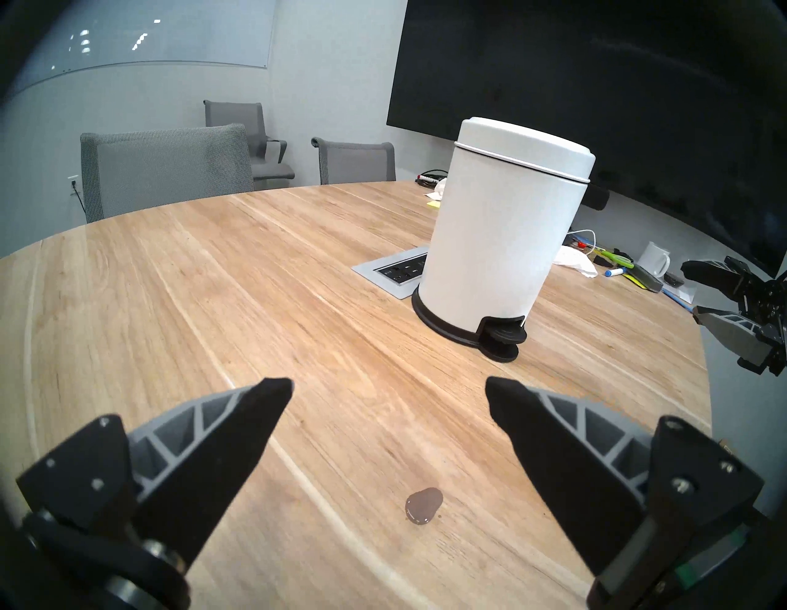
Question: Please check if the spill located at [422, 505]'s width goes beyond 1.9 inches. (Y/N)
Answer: N.

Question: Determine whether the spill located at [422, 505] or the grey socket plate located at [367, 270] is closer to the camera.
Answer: spill

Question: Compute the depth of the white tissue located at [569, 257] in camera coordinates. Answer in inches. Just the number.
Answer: 30.0

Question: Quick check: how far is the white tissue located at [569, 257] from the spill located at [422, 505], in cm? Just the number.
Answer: 75.7

